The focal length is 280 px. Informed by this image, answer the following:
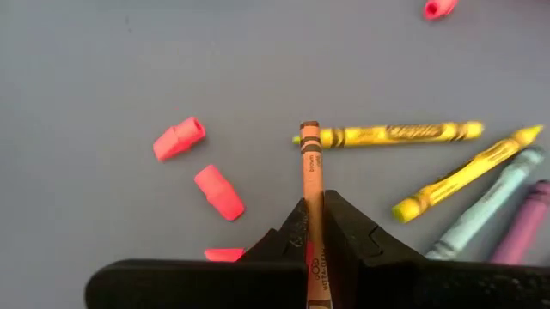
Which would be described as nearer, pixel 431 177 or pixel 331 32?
pixel 431 177

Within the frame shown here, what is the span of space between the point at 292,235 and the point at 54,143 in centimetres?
13.0

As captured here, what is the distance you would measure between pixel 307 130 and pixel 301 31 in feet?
0.254

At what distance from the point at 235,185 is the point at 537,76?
0.587 ft

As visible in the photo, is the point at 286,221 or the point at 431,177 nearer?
the point at 286,221

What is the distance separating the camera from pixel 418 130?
13.3cm

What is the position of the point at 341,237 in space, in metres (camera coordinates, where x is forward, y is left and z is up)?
(0.069, -0.016, -0.020)

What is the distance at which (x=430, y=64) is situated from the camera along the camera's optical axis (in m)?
0.156

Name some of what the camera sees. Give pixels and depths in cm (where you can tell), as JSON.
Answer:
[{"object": "wrapped shaft", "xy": [314, 225]}, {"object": "brown-orange crayon", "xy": [311, 172], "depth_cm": 10.7}]

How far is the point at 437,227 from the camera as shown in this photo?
0.124 metres

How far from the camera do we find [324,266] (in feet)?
0.276

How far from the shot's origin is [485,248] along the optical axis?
121 mm

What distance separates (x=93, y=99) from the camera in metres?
0.141

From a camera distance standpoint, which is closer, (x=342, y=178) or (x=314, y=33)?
(x=342, y=178)

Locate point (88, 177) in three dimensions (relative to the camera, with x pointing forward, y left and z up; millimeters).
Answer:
(127, 87, -9)

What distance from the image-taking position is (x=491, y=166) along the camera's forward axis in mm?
129

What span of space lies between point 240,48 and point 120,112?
7.1 centimetres

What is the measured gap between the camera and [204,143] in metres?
0.135
